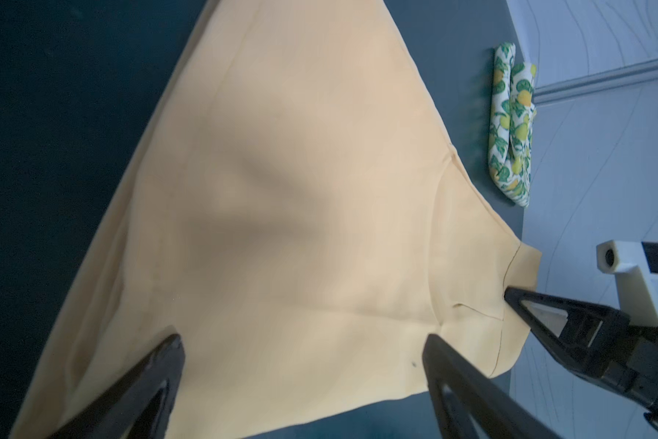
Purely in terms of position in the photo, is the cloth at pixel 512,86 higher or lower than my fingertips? higher
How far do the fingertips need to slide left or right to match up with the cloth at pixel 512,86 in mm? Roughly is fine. 303 millimetres to the right
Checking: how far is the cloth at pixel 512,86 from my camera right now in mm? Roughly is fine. 348 millimetres
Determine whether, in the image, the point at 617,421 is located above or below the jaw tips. below
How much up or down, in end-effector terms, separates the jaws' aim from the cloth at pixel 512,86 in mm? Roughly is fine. 80 millimetres up
